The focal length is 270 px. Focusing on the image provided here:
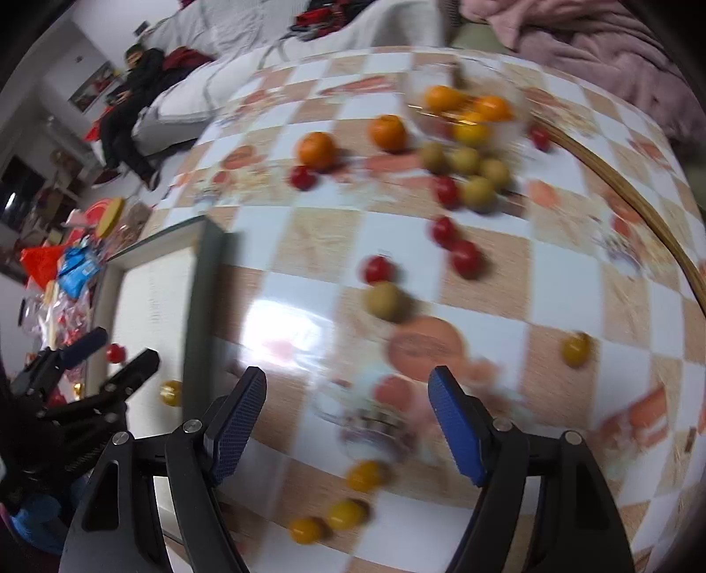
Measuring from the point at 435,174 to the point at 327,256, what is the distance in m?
0.11

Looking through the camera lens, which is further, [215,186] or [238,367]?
[215,186]

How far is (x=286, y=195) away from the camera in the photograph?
0.23m

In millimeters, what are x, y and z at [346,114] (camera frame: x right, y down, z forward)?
(0, -212, 255)

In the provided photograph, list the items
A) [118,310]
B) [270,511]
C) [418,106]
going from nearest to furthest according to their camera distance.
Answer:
[270,511]
[418,106]
[118,310]

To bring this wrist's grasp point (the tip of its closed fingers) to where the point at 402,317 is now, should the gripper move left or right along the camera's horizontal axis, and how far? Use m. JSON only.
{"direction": "right", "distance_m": 0.035}

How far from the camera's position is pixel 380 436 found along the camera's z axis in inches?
6.01

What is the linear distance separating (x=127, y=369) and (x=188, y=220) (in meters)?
0.15

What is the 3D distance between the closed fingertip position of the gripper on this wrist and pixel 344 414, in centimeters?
4.9

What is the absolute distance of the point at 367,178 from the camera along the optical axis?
21.6cm

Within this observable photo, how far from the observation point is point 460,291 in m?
0.17

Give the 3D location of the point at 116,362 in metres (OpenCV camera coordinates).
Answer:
(-0.259, 0.069, 0.218)

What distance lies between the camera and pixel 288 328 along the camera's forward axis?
19.2 centimetres

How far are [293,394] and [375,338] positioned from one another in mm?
68

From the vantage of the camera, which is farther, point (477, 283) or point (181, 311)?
point (181, 311)

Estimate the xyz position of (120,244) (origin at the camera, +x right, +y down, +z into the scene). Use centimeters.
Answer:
(-50.8, -12.7, 44.4)

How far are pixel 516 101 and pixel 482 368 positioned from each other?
0.797 feet

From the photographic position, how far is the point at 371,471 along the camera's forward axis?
0.13 metres

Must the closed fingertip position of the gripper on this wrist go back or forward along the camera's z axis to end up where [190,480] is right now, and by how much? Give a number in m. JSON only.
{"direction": "back", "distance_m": 0.080}

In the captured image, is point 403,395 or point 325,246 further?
point 325,246

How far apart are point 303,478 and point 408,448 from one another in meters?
0.07

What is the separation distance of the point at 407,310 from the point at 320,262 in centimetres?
7.5

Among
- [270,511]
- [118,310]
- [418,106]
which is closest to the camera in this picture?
[270,511]

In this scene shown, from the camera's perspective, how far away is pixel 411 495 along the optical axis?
0.14m

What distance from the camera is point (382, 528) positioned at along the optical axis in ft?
0.43

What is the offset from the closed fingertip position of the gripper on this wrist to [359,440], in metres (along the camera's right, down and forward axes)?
(0.007, 0.051, 0.026)

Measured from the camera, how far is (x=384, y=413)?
157mm
